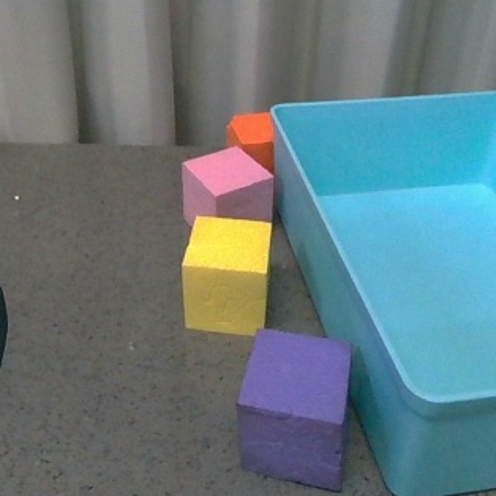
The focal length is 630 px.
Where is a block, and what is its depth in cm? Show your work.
Pixel: (291, 402)
Edge pixels: (286, 479), (299, 334)
Size in the image = sqrt((299 - 286)^2 + (479 - 334)^2) = 146 px
Physical size ≈ 8.2 cm
Depth = focal length * physical size / size in the image = 630 * 8.2 / 146 = 35.4 cm
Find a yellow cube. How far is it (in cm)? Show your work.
Pixel: (225, 267)
Edge pixels: (221, 331), (229, 219)
Size in the image = sqrt((229 - 221)^2 + (331 - 219)^2) = 112 px
Physical size ≈ 8.2 cm
Depth = focal length * physical size / size in the image = 630 * 8.2 / 112 = 46.1 cm
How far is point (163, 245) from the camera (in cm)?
55.6
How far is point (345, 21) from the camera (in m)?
0.689
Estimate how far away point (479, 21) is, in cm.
66.4
